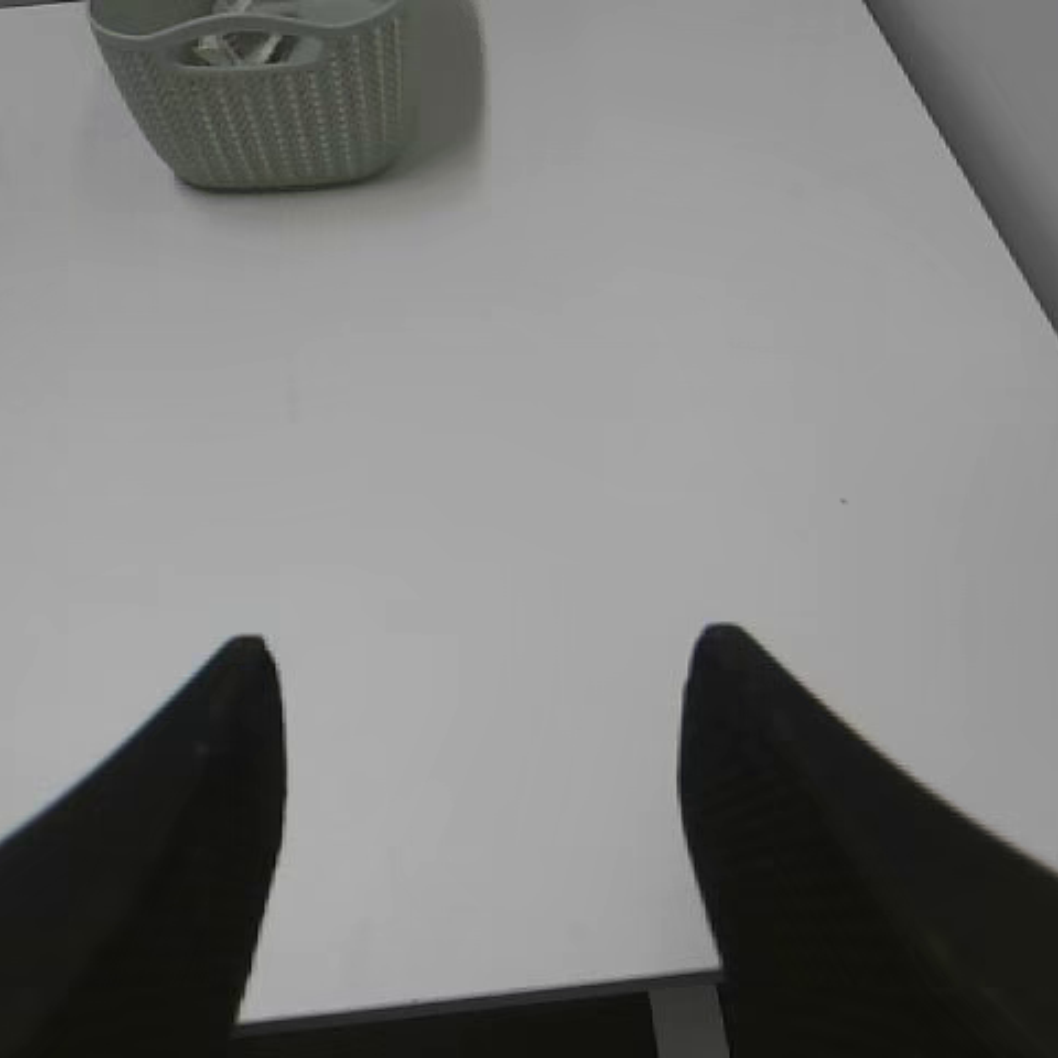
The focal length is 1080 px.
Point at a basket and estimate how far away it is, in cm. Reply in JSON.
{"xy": [311, 120], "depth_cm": 49.2}
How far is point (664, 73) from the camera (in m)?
0.58
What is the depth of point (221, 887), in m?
0.10
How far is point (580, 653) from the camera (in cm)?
37.0
